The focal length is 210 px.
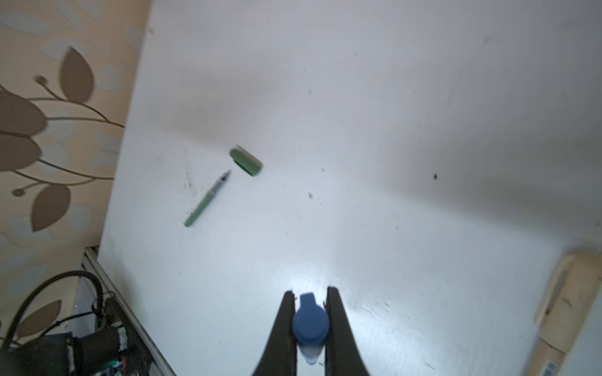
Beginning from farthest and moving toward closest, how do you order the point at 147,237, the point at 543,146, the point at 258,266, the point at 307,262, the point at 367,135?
1. the point at 147,237
2. the point at 258,266
3. the point at 307,262
4. the point at 367,135
5. the point at 543,146

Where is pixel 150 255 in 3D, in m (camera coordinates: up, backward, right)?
(-0.132, -0.404, -0.303)

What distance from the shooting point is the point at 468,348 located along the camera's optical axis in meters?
0.157

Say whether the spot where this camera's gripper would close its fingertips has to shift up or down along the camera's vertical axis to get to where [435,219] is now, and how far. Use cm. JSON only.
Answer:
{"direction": "up", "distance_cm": 2.2}

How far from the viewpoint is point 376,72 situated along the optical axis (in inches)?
8.40

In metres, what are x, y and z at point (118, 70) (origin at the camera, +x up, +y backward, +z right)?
(0.272, -0.544, -0.493)

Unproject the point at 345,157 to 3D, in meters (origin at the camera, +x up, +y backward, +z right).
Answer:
(0.024, -0.221, 0.039)

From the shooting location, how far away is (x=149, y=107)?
0.467m

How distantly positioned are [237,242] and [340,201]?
15.9cm

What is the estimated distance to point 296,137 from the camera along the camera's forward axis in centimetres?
25.6

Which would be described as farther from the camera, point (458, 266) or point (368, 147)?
point (368, 147)

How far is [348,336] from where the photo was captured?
0.214 feet

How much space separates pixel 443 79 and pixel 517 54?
0.048m

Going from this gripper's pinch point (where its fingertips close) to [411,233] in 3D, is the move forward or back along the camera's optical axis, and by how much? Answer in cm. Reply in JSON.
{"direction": "forward", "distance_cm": 9.0}

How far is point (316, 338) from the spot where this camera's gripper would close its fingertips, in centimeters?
2.9

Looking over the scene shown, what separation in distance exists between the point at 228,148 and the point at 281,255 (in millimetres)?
171

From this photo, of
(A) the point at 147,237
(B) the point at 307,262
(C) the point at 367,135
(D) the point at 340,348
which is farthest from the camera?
(A) the point at 147,237

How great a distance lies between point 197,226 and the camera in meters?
0.339

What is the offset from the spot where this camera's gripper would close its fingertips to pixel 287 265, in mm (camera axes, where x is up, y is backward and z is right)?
(-40, -151, -23)

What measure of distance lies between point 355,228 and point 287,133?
134 mm

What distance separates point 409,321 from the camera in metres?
0.179

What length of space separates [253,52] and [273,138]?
13.5 cm

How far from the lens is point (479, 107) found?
0.168 m

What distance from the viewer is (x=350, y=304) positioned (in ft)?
0.673

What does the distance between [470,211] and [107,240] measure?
28.28 inches

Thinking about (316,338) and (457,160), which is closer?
(316,338)

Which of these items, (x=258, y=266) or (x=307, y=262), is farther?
(x=258, y=266)
